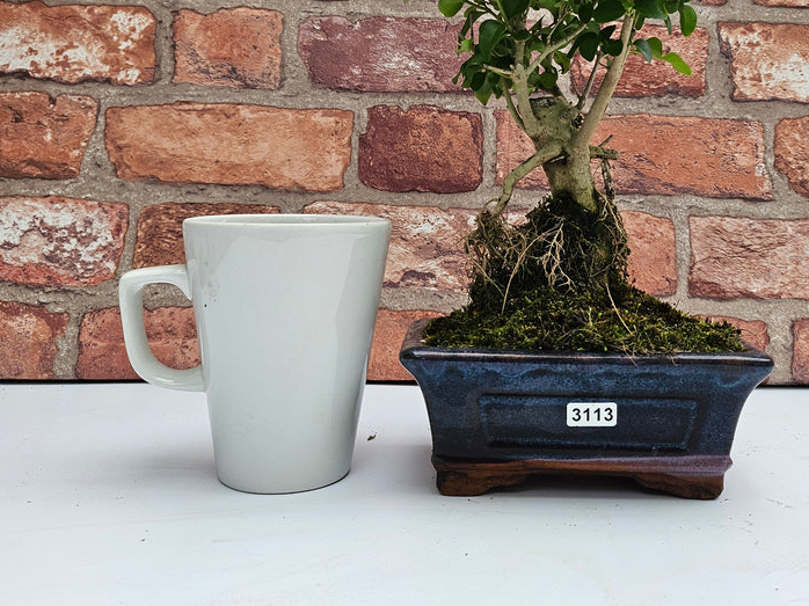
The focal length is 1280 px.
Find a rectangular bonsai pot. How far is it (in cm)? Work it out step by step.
Location: (581, 414)
Opposite edges: (428, 410), (737, 417)
Apparent size = √((737 − 428)² + (417 − 410)²) = 309 px
True size ≈ 12.2 cm
Distance = focal length × true size ÷ apparent size = 1280 × 12.2 ÷ 309 = 50.5 cm
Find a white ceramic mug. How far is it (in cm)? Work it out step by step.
Location: (274, 338)
Opposite edges: (269, 216), (278, 491)
Apparent size = √((278 − 269)² + (491 − 216)²) = 275 px
True size ≈ 11.0 cm
Distance = focal length × true size ÷ apparent size = 1280 × 11.0 ÷ 275 = 51.2 cm
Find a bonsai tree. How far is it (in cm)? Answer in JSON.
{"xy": [559, 19], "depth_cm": 53.2}
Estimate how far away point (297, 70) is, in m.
0.713
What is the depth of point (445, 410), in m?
0.506
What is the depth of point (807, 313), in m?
0.716
